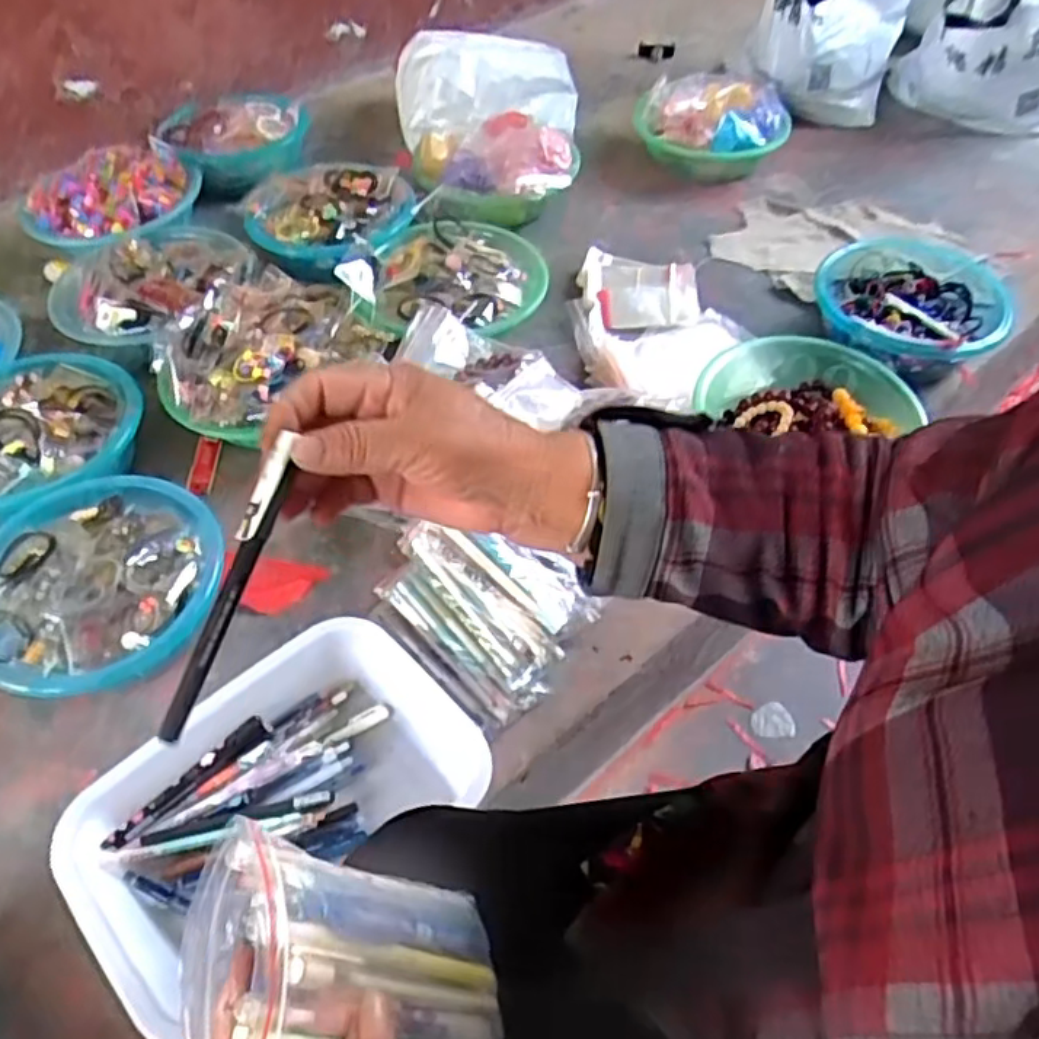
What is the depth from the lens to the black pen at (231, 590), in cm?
35.0
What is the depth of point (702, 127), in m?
1.201
